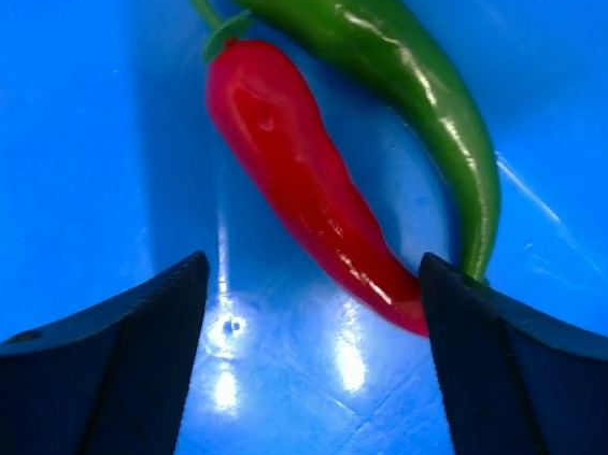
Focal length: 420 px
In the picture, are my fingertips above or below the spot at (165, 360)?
Above

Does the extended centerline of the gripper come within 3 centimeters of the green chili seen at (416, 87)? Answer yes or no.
No

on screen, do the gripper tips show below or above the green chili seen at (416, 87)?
Below

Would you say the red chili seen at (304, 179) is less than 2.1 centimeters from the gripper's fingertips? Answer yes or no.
No

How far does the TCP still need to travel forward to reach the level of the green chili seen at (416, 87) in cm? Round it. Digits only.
4

